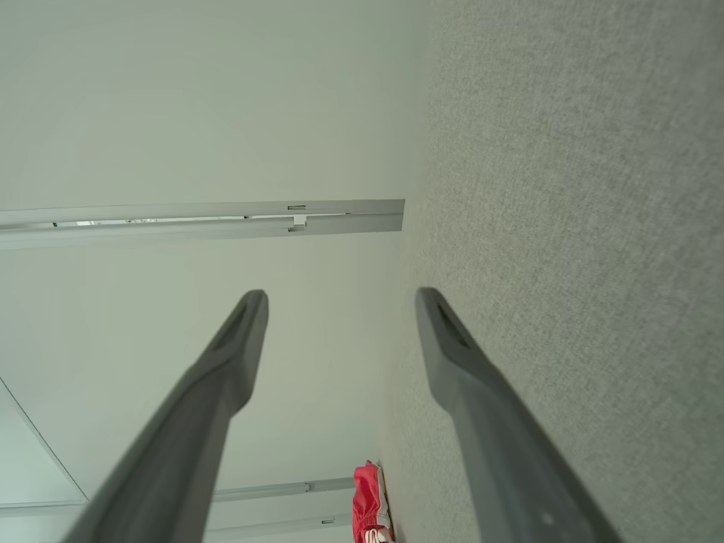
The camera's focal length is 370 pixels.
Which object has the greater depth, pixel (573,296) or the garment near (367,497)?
the garment near (367,497)
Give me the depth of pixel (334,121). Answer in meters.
roughly 0.657 meters
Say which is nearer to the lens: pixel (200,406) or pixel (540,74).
pixel (200,406)
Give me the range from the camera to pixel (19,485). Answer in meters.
roughly 1.087 meters
